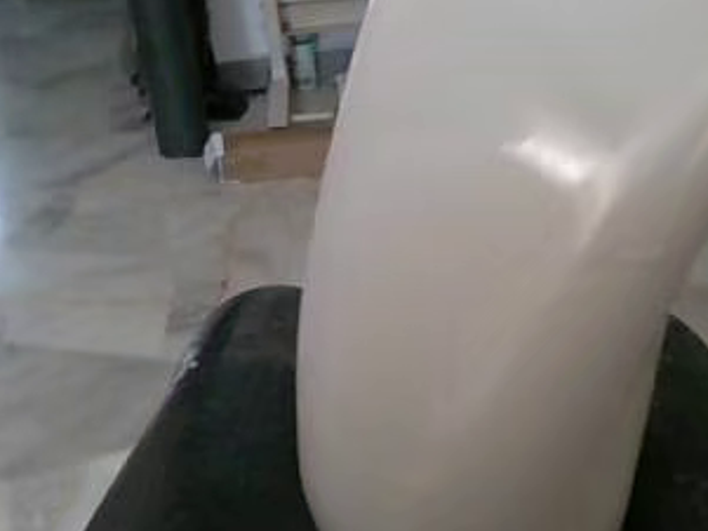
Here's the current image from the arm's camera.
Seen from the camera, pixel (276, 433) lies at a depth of 6.3 cm.
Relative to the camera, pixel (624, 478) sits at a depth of 5.8 cm.
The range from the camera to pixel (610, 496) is 5.8 cm.
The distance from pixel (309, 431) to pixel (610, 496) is 1.9 cm.
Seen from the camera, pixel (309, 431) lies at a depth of 5.9 cm.
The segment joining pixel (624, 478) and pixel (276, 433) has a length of 2.2 cm.
